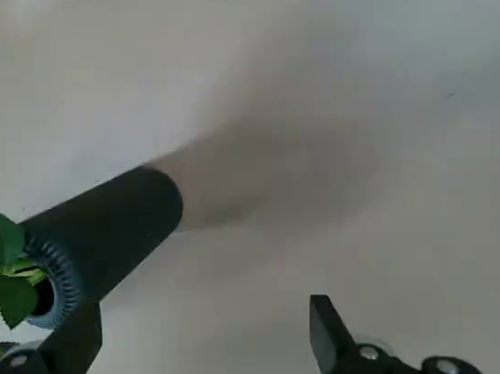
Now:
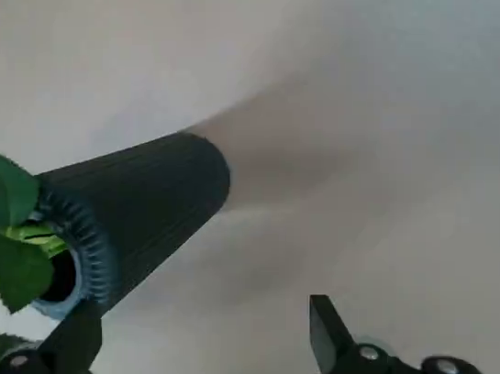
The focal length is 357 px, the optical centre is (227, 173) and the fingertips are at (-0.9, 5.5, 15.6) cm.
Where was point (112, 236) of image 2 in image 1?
[80, 267]
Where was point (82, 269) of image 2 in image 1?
[58, 293]
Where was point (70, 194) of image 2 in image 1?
[49, 238]
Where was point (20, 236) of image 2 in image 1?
[12, 270]
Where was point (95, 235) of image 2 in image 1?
[67, 268]
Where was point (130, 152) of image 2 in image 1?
[96, 192]
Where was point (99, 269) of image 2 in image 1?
[70, 291]
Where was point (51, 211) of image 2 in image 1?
[35, 251]
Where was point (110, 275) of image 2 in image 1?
[79, 295]
